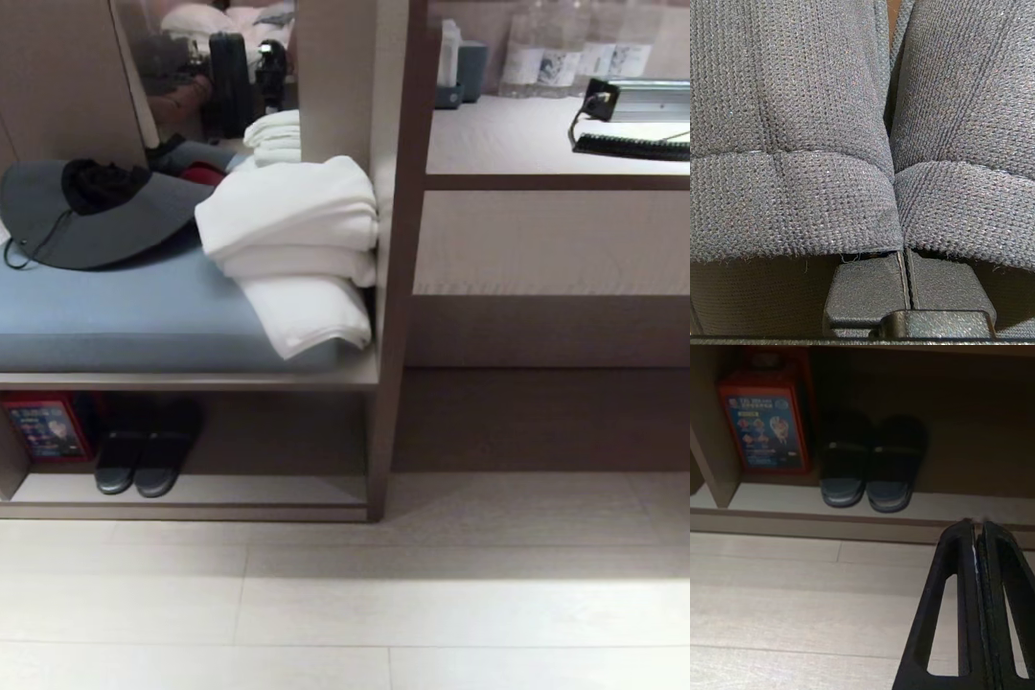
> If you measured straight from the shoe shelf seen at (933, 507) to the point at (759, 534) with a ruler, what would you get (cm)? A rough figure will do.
36 cm
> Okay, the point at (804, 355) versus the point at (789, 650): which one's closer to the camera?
the point at (789, 650)
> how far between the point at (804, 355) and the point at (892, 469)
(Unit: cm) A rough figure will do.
27 cm
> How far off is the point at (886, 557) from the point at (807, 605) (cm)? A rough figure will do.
18 cm
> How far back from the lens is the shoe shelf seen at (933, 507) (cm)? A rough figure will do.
92 cm
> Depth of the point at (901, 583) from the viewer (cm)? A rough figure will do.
89 cm
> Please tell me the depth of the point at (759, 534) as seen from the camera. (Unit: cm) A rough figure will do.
100 cm
